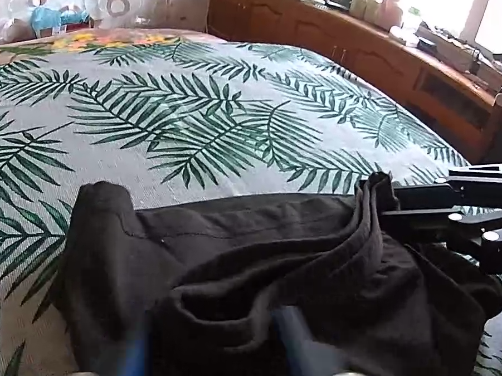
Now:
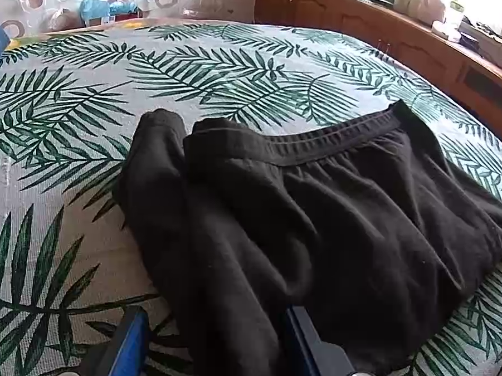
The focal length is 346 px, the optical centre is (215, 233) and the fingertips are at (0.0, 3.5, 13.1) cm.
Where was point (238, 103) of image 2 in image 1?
[190, 148]
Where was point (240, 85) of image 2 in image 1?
[193, 123]
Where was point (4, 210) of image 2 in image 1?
out of view
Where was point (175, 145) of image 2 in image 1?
[120, 232]
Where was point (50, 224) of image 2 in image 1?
out of view
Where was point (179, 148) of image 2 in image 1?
[124, 235]
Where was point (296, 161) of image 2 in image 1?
[260, 246]
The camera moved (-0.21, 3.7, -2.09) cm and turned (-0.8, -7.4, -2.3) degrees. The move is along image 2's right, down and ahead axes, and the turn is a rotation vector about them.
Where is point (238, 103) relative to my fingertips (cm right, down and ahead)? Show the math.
In image 1: (190, 148)
Lens distortion: too large to triangulate
Depth ≈ 24.2 cm
Right of the camera ≈ 1.7 cm
Down from the camera ≈ -9.6 cm
Offset = (right, down, depth) - fingertips = (1.7, -9.6, 24.2) - (0.0, 3.5, 13.1) = (1.7, -13.1, 11.1) cm
Is that point where the fingertips would close? no
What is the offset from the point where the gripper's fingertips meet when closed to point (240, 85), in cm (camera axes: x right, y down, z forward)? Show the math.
In image 1: (193, 123)
Lens distortion: too large to triangulate
Depth ≈ 26.6 cm
Right of the camera ≈ 2.1 cm
Down from the camera ≈ -12.2 cm
Offset = (right, down, depth) - fingertips = (2.1, -12.2, 26.6) - (0.0, 3.5, 13.1) = (2.1, -15.7, 13.5) cm
Is that point where the fingertips would close? no
